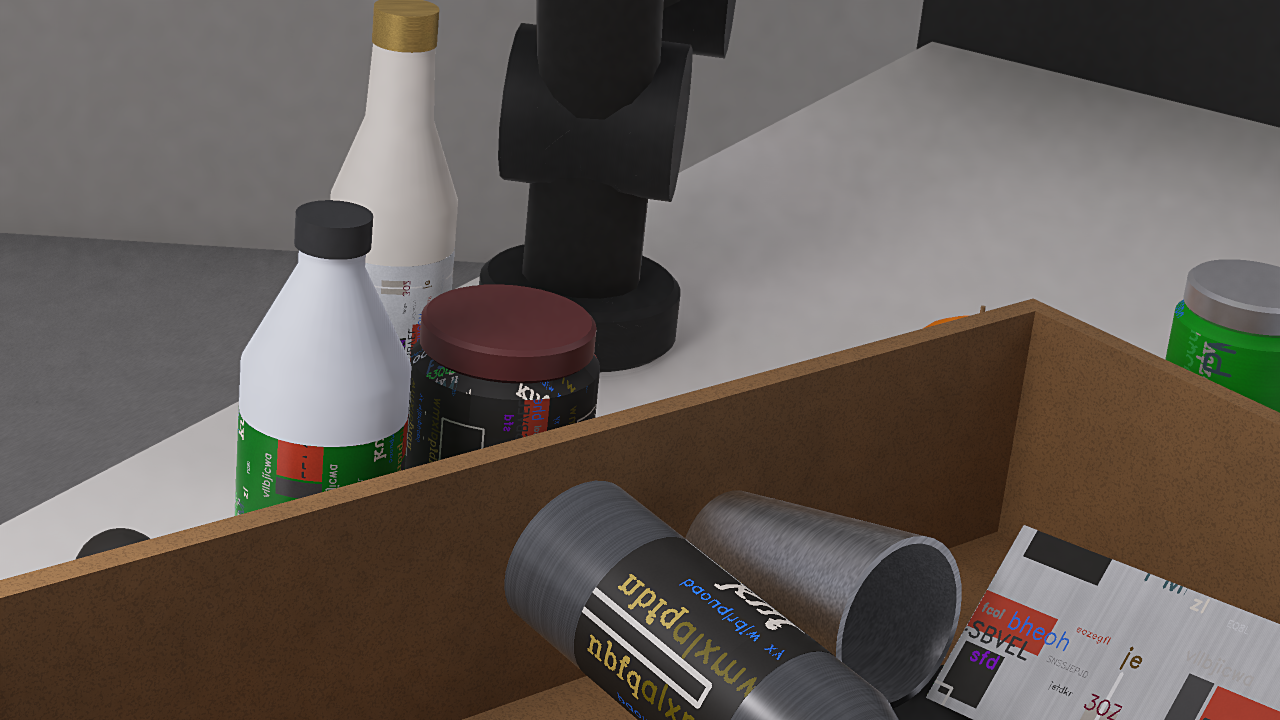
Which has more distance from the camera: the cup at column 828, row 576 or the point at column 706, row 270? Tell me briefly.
the point at column 706, row 270
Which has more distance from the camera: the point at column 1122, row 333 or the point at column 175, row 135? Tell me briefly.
the point at column 175, row 135
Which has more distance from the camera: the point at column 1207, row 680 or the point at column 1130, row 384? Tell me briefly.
the point at column 1130, row 384
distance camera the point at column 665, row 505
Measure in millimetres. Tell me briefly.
Roughly 1119 mm from the viewpoint.
